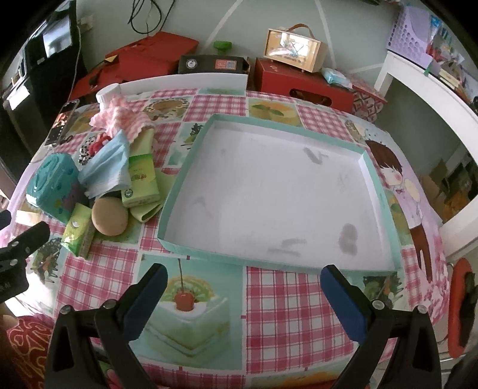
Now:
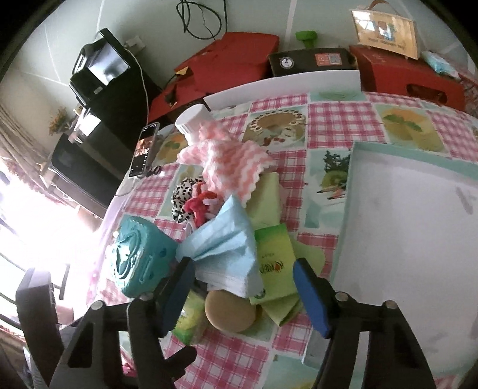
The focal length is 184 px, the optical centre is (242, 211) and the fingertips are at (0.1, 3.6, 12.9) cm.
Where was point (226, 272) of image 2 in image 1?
[109, 175]
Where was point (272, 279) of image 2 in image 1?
[137, 184]
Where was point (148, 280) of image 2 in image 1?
[57, 190]
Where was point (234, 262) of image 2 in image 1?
[114, 166]
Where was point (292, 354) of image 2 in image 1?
[154, 252]
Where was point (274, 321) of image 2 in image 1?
[138, 218]
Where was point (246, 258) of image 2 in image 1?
[122, 160]
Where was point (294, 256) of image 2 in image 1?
[154, 174]
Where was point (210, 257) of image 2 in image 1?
[100, 168]
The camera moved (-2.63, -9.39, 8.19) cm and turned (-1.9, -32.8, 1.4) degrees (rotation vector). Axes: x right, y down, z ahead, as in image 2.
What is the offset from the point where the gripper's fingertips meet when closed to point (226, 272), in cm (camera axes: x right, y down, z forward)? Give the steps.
Match in image 1: (109, 175)
Lens distortion: too large to triangulate
Estimated depth: about 14.3 cm
Right of the camera: about -1.3 cm
Down from the camera: about 4.9 cm
From the fingertips = (right, down, depth) - fingertips = (-1.3, 4.9, 14.3) - (0.1, 3.6, 12.9) = (-1.4, 1.3, 1.4) cm
Is that point where the fingertips would close? maybe
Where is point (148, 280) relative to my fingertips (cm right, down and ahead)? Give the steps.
Match in image 1: (57, 190)
Lens distortion: too large to triangulate
Estimated depth: about 15.0 cm
Right of the camera: about -8.9 cm
Down from the camera: about 6.6 cm
From the fingertips = (right, down, depth) - fingertips = (-8.9, 6.6, 15.0) - (0.1, 3.6, 12.9) = (-9.0, 3.0, 2.1) cm
Is that point where the fingertips would close? no
